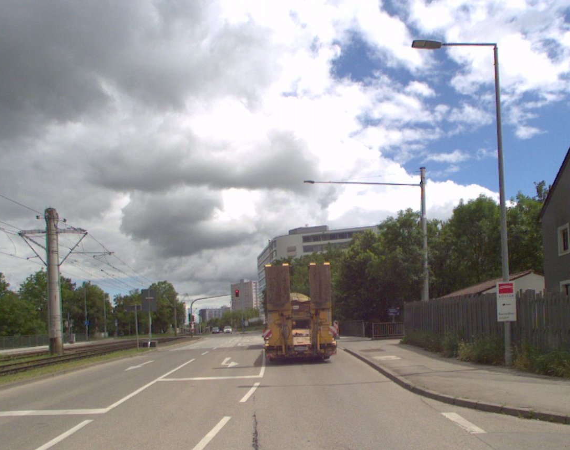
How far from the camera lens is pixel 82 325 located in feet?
244

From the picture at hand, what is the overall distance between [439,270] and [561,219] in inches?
500

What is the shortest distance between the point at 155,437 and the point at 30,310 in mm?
59241

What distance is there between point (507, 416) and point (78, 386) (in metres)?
10.5

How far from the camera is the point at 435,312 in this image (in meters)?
18.9

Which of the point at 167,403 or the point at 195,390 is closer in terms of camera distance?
the point at 167,403

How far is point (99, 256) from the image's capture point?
3070cm

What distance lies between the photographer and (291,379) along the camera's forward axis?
12866 mm

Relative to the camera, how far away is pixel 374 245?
132 feet

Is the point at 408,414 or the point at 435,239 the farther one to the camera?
the point at 435,239

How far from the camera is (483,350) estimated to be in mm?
13218

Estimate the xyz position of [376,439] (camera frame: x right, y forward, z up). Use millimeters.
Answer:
(1191, 6099, -2699)

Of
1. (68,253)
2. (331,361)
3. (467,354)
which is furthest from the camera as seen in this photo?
(68,253)

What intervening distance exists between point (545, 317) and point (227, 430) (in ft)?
27.5

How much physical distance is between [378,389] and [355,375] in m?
2.72

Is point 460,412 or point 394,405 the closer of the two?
point 460,412

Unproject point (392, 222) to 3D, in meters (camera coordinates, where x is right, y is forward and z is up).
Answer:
(7.06, 33.48, 0.07)

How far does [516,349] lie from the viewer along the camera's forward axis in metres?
12.2

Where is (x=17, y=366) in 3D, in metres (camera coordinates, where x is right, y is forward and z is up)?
(-11.52, 21.59, -6.05)

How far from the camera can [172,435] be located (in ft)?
21.8

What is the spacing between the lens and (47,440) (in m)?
6.45

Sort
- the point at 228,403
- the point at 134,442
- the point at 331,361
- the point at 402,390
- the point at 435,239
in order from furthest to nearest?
the point at 435,239 → the point at 331,361 → the point at 402,390 → the point at 228,403 → the point at 134,442

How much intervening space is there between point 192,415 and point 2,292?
64503mm
